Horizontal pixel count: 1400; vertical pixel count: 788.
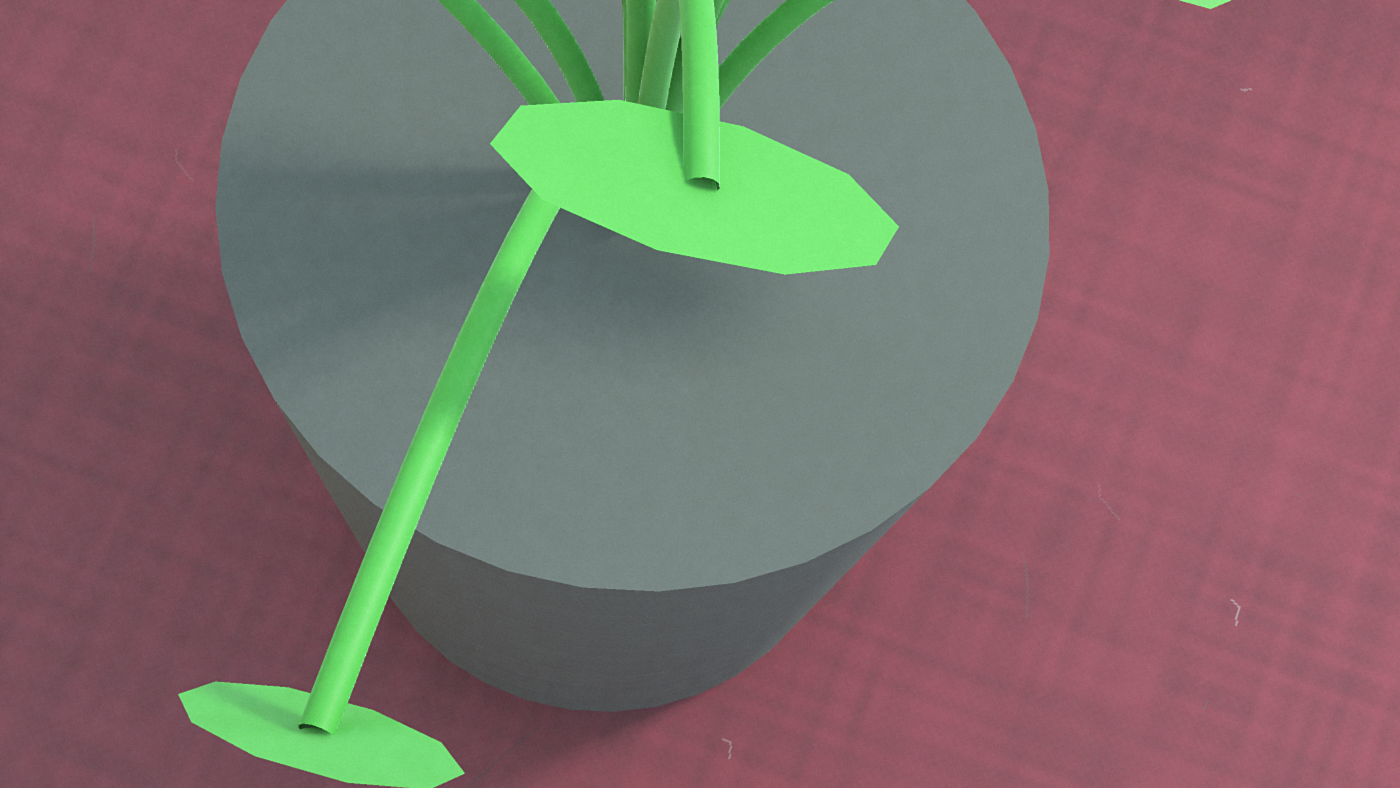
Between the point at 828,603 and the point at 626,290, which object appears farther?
the point at 828,603

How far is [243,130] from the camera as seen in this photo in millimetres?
522

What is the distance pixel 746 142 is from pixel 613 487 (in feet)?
0.448

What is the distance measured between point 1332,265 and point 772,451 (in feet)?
0.611

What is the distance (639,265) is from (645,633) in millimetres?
58

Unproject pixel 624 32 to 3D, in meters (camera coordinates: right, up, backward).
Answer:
(-0.011, 0.050, -0.481)

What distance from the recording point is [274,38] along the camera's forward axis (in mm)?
529

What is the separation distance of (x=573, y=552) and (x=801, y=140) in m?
0.076

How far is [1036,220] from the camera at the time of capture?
0.526 metres

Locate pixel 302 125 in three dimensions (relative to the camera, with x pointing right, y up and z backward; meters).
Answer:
(-0.060, 0.041, -0.524)

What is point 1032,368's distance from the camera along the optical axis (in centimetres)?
64.2

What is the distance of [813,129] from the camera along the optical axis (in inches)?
20.85

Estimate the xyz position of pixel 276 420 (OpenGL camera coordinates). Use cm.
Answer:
(-7.7, -0.5, -62.7)

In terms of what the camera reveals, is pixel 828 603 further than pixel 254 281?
Yes

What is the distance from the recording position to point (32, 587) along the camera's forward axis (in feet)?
2.004

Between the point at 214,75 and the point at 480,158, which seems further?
the point at 214,75

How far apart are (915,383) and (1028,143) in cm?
4.5

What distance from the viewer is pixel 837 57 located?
535 mm

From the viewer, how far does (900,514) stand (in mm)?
517

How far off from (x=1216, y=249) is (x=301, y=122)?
0.206 m

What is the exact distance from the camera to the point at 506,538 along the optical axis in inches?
19.66
